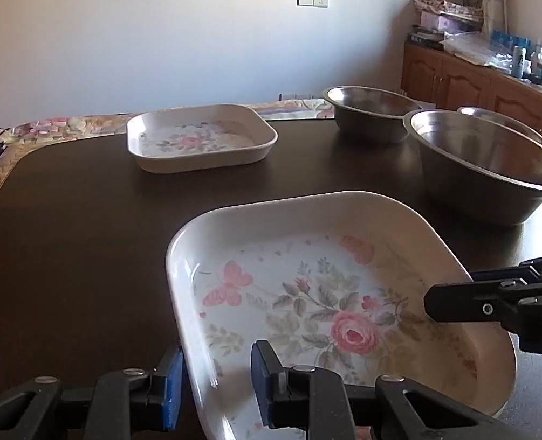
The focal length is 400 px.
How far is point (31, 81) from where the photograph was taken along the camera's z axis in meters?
1.782

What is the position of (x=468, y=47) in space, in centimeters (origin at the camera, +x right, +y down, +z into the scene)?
(100.0, -87.5, 169.8)

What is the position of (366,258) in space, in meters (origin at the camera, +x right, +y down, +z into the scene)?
(0.053, 0.021, 0.218)

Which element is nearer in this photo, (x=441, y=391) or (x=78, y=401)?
(x=78, y=401)

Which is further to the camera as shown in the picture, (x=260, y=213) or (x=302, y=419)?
(x=260, y=213)

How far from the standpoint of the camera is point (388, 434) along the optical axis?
0.079m

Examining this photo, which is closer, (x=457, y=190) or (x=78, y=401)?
(x=78, y=401)

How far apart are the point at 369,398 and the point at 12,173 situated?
0.427 metres

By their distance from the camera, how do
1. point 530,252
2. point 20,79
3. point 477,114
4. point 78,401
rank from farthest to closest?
point 20,79
point 477,114
point 530,252
point 78,401

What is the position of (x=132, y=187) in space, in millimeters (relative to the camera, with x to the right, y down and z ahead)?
(-122, -31, 344)

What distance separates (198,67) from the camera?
2005 mm

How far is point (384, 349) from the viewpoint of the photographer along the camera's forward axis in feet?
0.572

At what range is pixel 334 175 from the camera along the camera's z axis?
0.377 metres

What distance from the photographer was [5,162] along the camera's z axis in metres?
0.939

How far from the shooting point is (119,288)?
0.755 feet

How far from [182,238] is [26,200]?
0.752ft

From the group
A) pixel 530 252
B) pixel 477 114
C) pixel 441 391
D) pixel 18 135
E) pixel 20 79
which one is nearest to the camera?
pixel 441 391

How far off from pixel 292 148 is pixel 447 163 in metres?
0.180

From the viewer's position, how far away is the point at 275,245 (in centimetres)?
21.8

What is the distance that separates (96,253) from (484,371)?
0.248m

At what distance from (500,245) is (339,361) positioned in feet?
0.691

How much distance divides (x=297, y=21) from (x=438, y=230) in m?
2.000

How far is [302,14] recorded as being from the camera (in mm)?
1972
